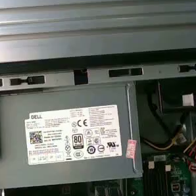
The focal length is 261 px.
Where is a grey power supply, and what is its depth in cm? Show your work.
Location: (64, 134)
Edges: (57, 88), (65, 183)
Span in the image = sqrt((65 - 57)^2 + (183 - 88)^2) = 95 px
Physical span ≈ 7.8 cm
Depth = focal length * physical span / span in the image = 261 * 7.8 / 95 = 21.4 cm
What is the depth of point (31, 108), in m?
0.21
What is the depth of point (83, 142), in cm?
21.4
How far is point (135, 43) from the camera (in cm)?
38.0
